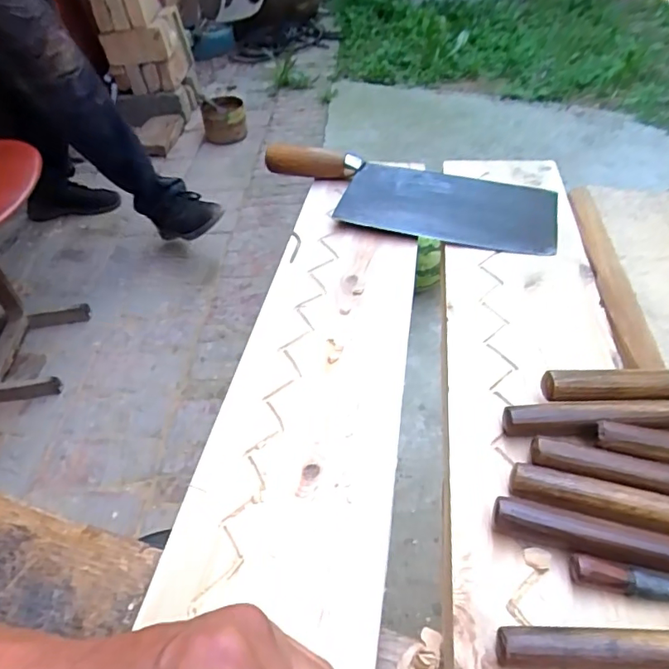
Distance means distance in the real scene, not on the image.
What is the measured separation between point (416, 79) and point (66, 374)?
2.028 m

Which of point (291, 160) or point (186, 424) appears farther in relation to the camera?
point (186, 424)

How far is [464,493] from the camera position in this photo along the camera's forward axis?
297mm

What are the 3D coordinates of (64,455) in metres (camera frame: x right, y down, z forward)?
(-0.552, 0.249, 1.074)

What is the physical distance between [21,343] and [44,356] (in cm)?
6.9

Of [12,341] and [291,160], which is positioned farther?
[12,341]

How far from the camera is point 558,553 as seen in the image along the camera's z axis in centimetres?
26.6

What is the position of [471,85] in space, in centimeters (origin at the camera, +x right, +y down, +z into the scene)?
(58.5, -106.1, 223.5)

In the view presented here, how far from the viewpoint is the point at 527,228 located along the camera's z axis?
46.1 centimetres

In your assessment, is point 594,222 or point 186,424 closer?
point 594,222

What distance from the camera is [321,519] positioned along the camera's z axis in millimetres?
291

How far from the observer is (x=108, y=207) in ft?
5.452

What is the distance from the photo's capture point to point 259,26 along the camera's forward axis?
253.0 cm

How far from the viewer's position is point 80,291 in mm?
1430

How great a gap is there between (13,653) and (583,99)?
237.1 centimetres

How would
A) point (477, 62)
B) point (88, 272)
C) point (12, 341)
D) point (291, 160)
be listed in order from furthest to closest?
point (477, 62) → point (88, 272) → point (12, 341) → point (291, 160)

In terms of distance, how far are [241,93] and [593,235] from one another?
2.072 metres

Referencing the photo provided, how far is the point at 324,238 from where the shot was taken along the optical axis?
48.2cm

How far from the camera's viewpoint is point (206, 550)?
0.928ft

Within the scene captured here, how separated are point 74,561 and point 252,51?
275.2 cm

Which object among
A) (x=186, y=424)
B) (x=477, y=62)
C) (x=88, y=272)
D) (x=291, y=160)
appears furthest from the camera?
(x=477, y=62)

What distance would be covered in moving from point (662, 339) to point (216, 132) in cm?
184.0

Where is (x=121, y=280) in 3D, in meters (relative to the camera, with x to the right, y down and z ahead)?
(-0.589, -0.150, 1.448)
